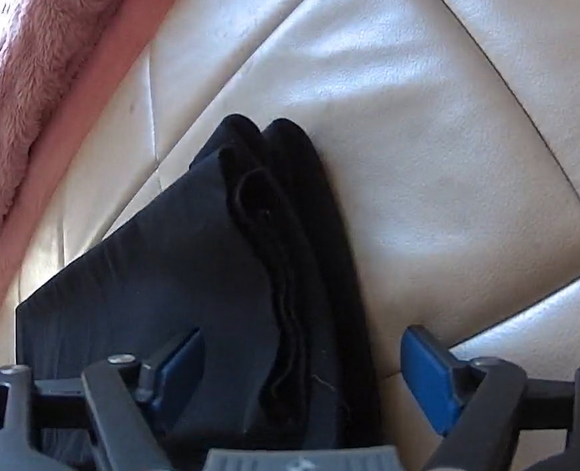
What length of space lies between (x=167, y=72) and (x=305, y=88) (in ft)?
0.528

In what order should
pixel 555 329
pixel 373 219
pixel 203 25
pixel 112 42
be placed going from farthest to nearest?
1. pixel 112 42
2. pixel 203 25
3. pixel 373 219
4. pixel 555 329

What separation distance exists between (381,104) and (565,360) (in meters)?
0.115

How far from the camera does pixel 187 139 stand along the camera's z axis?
0.298 m

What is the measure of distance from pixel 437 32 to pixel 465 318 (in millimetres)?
103

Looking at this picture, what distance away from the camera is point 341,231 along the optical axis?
0.562ft

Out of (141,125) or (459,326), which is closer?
(459,326)

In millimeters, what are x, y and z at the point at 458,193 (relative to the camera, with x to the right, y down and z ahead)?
(54, -14, 156)

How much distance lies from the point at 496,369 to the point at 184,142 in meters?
0.247

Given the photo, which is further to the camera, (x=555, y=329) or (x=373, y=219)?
(x=373, y=219)

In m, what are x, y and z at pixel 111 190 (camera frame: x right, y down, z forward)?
(-0.143, -0.035, 0.385)

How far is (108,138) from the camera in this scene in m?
0.410

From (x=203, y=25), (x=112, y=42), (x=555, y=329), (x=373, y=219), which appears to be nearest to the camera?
(x=555, y=329)

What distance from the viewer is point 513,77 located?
5.73 inches

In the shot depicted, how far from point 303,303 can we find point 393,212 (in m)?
0.047

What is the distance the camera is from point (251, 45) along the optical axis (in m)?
0.264

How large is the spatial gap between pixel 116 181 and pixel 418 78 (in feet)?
0.900

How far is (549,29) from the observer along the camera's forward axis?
0.446ft

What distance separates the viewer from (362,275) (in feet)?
0.547

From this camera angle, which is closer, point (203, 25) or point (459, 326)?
point (459, 326)

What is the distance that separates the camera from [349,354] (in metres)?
0.153

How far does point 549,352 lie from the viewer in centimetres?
12.6

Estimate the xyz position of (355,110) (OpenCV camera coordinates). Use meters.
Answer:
(0.026, -0.050, 0.196)
